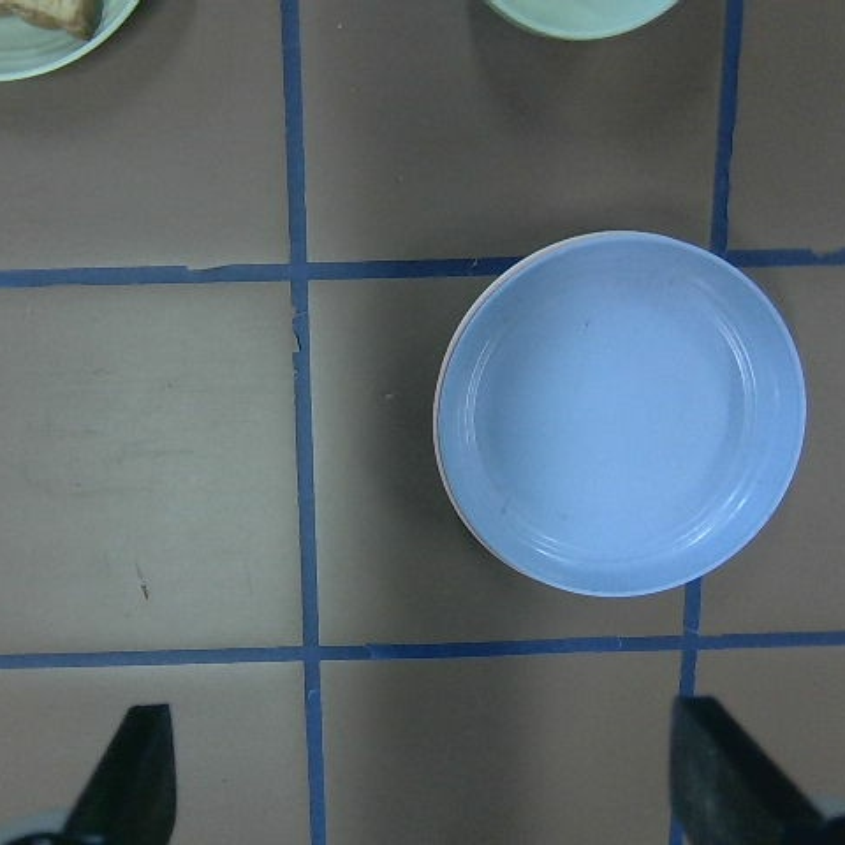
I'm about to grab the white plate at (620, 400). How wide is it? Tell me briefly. Maybe 209 millimetres.
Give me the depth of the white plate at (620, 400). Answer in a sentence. I'd say 485 millimetres.
